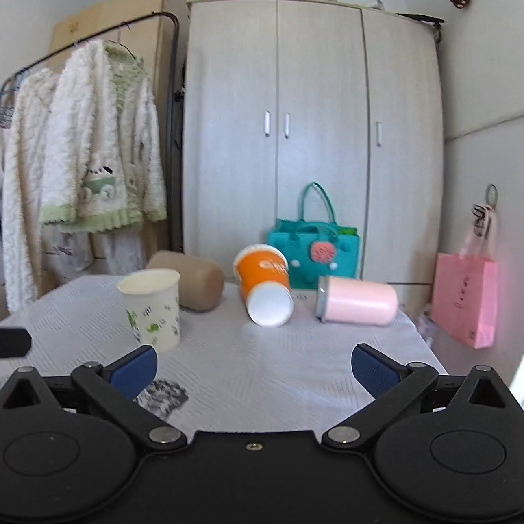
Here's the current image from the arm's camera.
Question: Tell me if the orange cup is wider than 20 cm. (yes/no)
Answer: no

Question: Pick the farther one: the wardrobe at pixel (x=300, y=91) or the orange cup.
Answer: the wardrobe

